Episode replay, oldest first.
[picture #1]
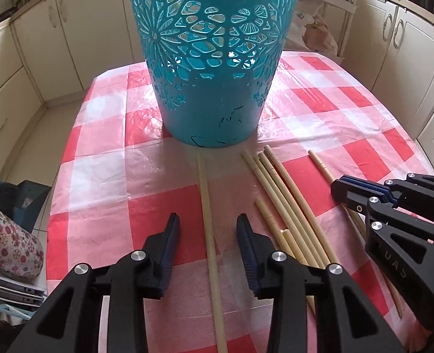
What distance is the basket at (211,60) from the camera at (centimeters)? approx. 10.0 centimetres
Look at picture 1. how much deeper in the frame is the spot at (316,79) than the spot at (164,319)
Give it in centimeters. approx. 17.8 centimetres
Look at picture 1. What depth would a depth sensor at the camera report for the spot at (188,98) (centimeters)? approx. 12.7 centimetres
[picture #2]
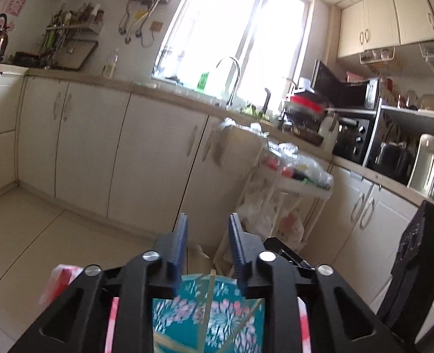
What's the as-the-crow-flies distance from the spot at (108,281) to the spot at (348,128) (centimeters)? approx. 143.2 centimetres
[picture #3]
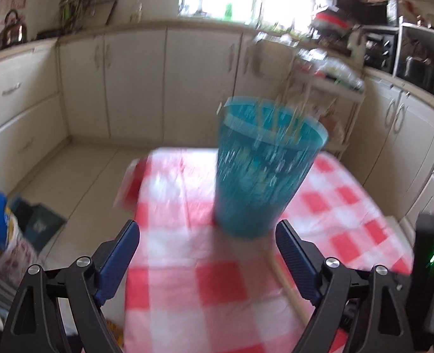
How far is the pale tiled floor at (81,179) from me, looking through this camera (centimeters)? approx. 88.2 centimetres
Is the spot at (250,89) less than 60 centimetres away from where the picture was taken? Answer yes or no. no
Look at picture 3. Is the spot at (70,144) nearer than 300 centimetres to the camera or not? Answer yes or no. yes
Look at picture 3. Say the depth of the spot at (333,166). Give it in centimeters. approx. 46.4 centimetres
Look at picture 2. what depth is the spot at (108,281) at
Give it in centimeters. approx. 6.7 centimetres
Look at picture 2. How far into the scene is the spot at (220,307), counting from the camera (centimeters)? approx. 17.1 centimetres
